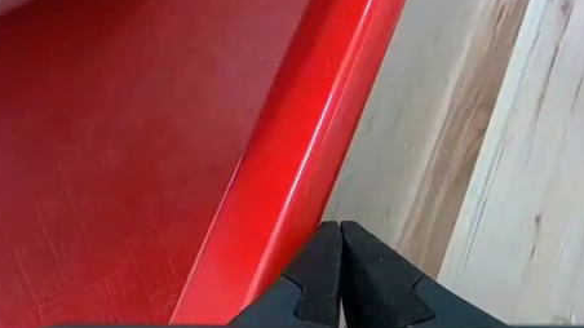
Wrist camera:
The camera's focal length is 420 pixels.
1. Depth estimate for the spot at pixel (376, 211), please. Report lengths in centimetres. Format: JSON
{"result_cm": 13.1}
2. Need depth of the spot at pixel (203, 70) from the camera. Report lengths in centimetres. Format: JSON
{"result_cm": 11.8}
3. Tell me the distance between the camera and the spot at pixel (150, 13). Report lengths in centimetres. Format: JSON
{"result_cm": 11.6}
4. From this vantage point, how far off is the spot at pixel (260, 213) in centimetres? Format: JSON
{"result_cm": 10.3}
5. Compute the depth of the spot at pixel (247, 311) in camera coordinates. Report lengths in centimetres. Format: JSON
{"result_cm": 6.1}
6. How far back from the lens is the spot at pixel (326, 142) in centimetres? Format: JSON
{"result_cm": 10.3}
7. Find the distance between the spot at pixel (204, 27) and the camera. Report lengths in centimetres. Format: JSON
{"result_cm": 11.9}
